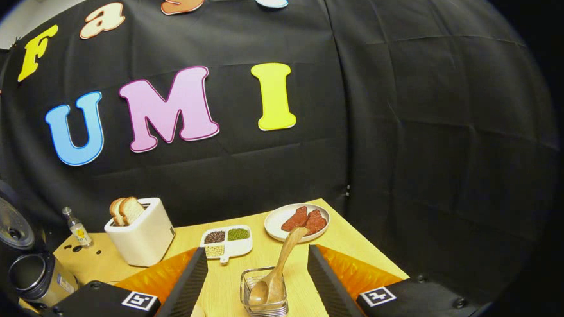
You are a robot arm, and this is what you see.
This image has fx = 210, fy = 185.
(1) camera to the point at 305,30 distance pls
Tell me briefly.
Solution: Its depth is about 31.5 inches.
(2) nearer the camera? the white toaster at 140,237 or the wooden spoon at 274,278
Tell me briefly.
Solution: The wooden spoon is in front.
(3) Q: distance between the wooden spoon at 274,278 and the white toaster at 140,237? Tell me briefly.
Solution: 14.6 inches or so.
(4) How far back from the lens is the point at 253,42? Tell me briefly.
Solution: About 28.6 inches from the camera.
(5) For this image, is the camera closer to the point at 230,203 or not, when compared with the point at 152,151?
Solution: nope
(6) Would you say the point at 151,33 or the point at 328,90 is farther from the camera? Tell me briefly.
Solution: I'd go with the point at 328,90.
